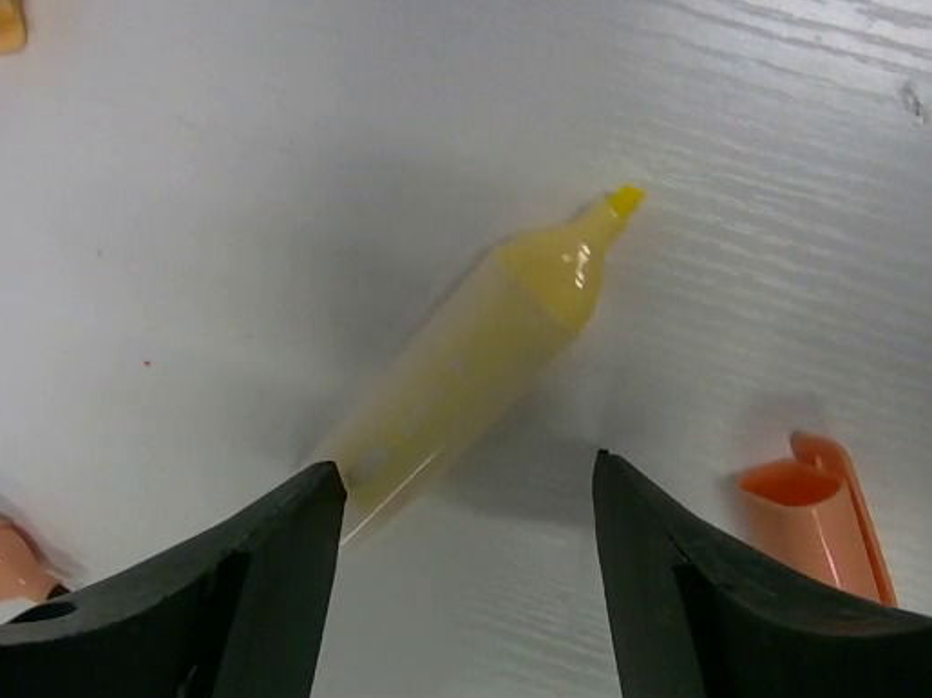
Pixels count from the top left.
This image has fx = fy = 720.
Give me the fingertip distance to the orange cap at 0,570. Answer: 13.0 centimetres
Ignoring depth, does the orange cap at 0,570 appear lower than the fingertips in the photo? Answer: yes
